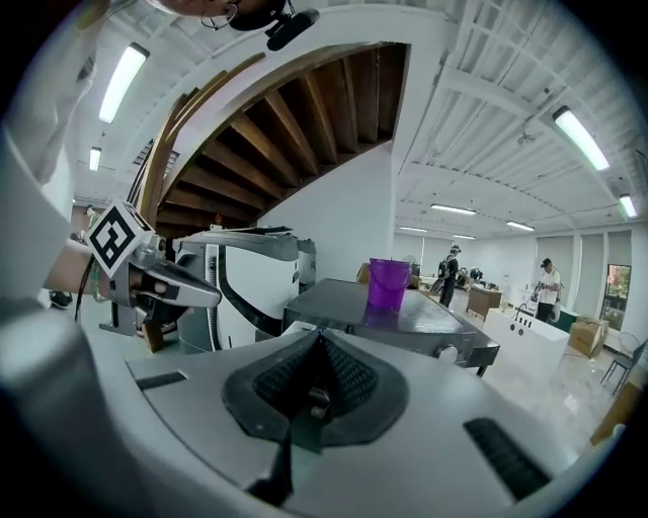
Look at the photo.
1. Ranking the spot at (240,201) and the spot at (449,171) by distance from the camera, which comes out farther? Format: JSON
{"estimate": "spot at (449,171)"}
2. Give the 3D distance separating the spot at (406,214) and the spot at (329,239). (Unit: metres) Format: JSON
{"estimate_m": 3.4}
3. Would you say the spot at (329,239) or the spot at (289,136) is farther from the camera? Format: JSON
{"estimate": "spot at (329,239)"}
4. In the actual world, the spot at (275,309) is how far from the spot at (449,171)? (Unit: metres) Format: JSON
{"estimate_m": 3.2}
5. Check: the spot at (372,206) nearer than 2.7 m to camera? Format: JSON
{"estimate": true}
6. depth from camera for the spot at (275,309)
(Unit: metres) Format: JSON
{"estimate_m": 0.7}
7. How far away does the spot at (406,214) sit from the point where this was shot? (Unit: metres) Format: JSON
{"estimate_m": 4.1}
